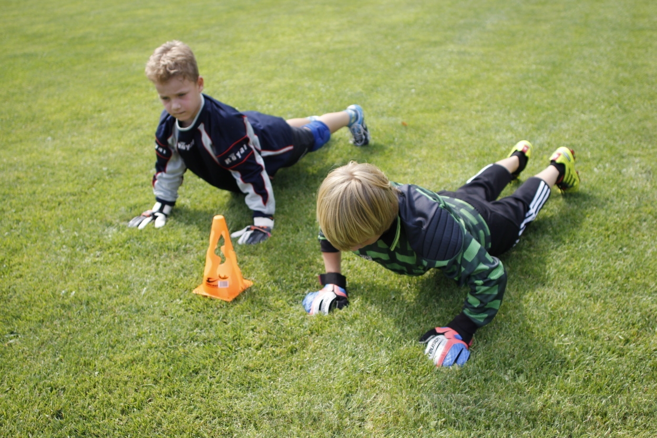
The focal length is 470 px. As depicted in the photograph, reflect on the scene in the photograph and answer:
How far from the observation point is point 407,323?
10.2ft

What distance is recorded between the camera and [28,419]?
256 centimetres

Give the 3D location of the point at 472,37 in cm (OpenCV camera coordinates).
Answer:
(322, -405, 1039)

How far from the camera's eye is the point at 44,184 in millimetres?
5129

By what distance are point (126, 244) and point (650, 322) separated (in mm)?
3986

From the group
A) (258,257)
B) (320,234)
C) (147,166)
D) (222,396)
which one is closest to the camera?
(222,396)

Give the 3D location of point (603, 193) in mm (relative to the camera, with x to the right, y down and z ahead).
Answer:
(2573, -241, 4352)

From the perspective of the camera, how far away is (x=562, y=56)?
340 inches

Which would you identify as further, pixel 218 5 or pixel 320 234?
pixel 218 5

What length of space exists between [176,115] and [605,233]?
3.71m

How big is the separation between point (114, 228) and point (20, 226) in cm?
89

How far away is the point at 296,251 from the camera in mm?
3934

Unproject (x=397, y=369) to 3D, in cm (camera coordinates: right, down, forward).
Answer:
(42, 91, 280)

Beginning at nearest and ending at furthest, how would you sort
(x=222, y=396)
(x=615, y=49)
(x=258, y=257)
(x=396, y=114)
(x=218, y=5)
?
1. (x=222, y=396)
2. (x=258, y=257)
3. (x=396, y=114)
4. (x=615, y=49)
5. (x=218, y=5)

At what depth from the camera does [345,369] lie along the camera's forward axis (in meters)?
2.80

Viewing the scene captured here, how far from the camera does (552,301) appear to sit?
3.20 metres

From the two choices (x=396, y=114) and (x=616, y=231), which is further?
(x=396, y=114)

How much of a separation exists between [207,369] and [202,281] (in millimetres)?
883

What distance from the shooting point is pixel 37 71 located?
9.81 meters

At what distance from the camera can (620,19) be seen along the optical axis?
11.2m

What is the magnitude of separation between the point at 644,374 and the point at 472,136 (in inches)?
143

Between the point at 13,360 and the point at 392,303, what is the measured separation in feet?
8.13

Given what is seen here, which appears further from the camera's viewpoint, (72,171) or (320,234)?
(72,171)
